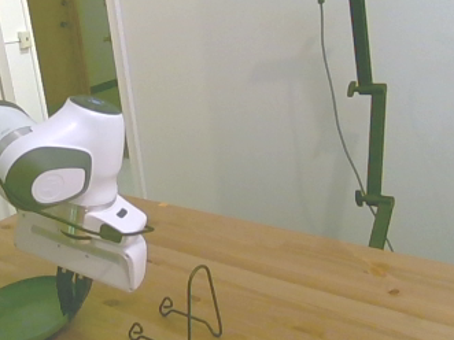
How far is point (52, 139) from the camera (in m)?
0.628
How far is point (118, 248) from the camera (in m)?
0.707
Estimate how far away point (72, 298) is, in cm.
78.3
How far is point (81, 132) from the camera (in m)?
0.647
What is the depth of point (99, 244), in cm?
72.6
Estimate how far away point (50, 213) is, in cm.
75.0
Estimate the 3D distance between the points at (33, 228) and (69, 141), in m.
0.194
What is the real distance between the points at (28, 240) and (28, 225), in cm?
2.5
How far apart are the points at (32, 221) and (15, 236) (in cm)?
4.3
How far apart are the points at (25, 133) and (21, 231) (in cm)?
20.4
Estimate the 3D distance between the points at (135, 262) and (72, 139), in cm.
19.3
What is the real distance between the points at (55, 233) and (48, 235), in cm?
1.2
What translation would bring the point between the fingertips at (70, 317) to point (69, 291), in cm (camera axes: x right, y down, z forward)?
0.2, -4.8, -2.8
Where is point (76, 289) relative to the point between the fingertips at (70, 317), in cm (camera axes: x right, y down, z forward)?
1.3, -5.2, -3.4
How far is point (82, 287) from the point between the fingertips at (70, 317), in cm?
7.4
